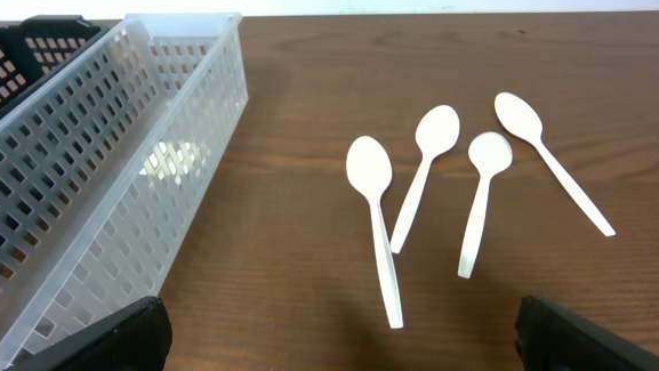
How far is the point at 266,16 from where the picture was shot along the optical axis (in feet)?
1.886

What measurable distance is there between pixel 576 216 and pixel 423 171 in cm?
12.1

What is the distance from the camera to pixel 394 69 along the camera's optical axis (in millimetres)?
443

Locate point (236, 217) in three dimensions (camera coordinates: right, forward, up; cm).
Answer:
(-7.4, 29.7, -2.6)

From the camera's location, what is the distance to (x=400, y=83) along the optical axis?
42.1 cm

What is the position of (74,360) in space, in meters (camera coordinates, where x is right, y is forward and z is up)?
(-0.044, 0.064, -0.030)

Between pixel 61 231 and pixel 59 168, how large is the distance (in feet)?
0.171

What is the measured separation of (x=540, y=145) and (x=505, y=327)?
0.600ft

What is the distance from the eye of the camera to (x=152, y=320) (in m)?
0.088

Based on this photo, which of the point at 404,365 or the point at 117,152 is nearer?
the point at 404,365

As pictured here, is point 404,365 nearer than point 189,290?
Yes

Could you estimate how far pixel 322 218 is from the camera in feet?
0.954

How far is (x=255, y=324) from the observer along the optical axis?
0.235 meters

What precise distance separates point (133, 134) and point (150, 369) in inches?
13.43

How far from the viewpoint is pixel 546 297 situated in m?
0.234

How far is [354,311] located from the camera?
236 millimetres

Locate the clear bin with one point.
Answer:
(99, 183)

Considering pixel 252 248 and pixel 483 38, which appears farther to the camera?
pixel 483 38
